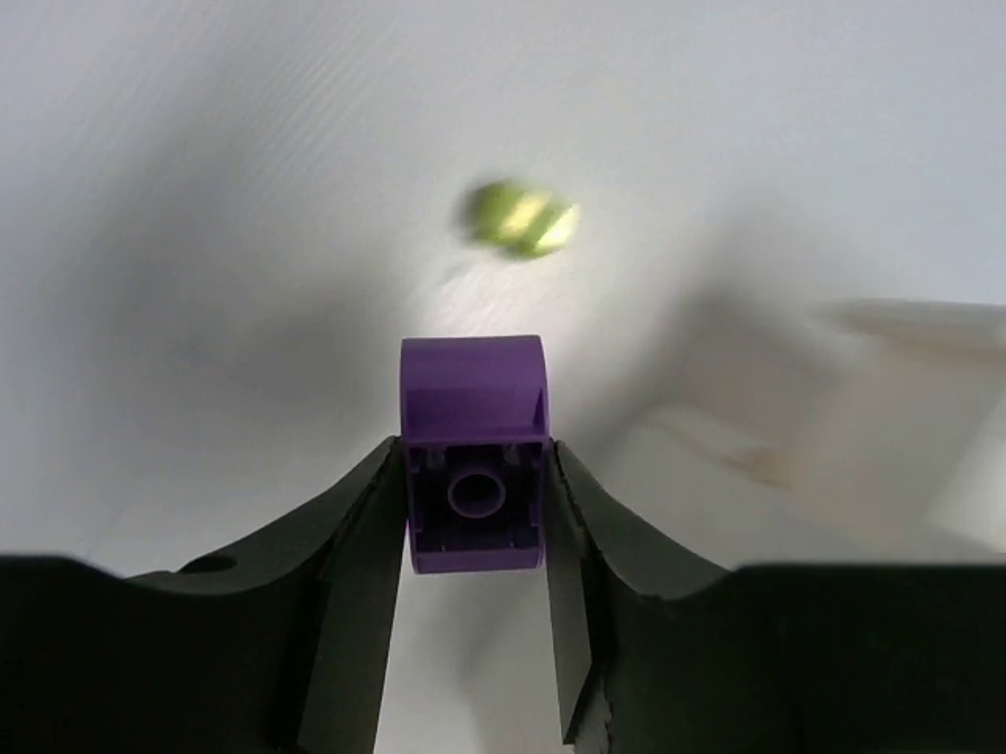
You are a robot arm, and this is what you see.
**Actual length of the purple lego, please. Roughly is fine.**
5 cm

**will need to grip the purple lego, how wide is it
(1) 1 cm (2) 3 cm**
(2)

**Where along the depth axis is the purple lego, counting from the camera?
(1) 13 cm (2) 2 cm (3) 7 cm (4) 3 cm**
(1)

